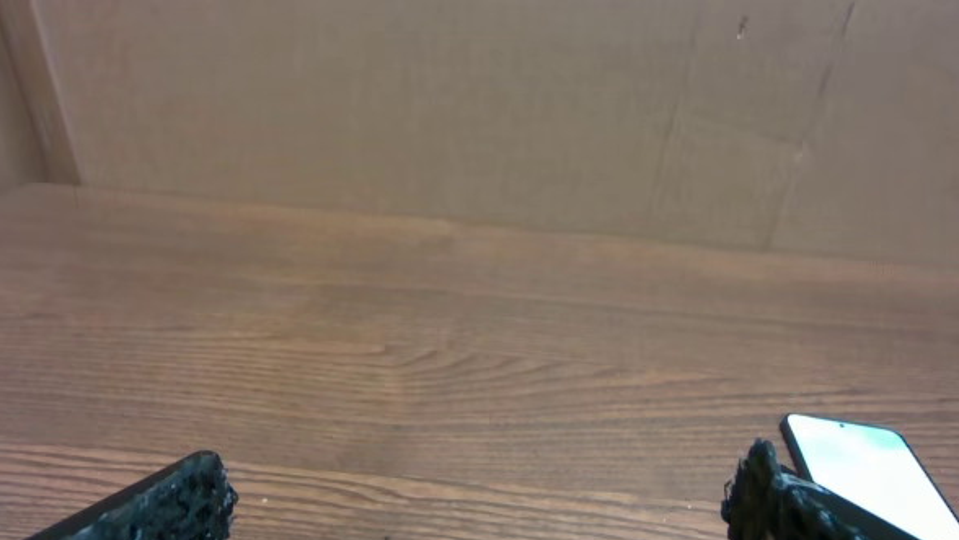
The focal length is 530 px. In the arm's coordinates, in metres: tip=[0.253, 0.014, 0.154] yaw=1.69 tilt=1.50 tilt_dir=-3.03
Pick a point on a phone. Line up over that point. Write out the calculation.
Phone: pixel (853, 457)
Spot straight below the gripper: below the image
Offset right in the image ≈ 0.243 m
Offset up in the image ≈ 0.166 m
Image right, in the arm's axes = (cos(yaw), sin(yaw)) = (cos(1.69), sin(1.69)) = (-0.119, 0.993)
Image up, in the arm's axes = (-sin(yaw), cos(yaw)) = (-0.993, -0.119)
Move = offset right * image right + offset up * image up = 0.243 * (-0.119, 0.993) + 0.166 * (-0.993, -0.119) = (-0.194, 0.222) m
Goal = tip + move = (0.253, 0.014) + (-0.194, 0.222) = (0.059, 0.236) m
Distance to move = sqrt((-0.194)^2 + 0.222^2) = 0.295 m
Lined up already (within 0.02 m)? 0.295 >= 0.02, so no
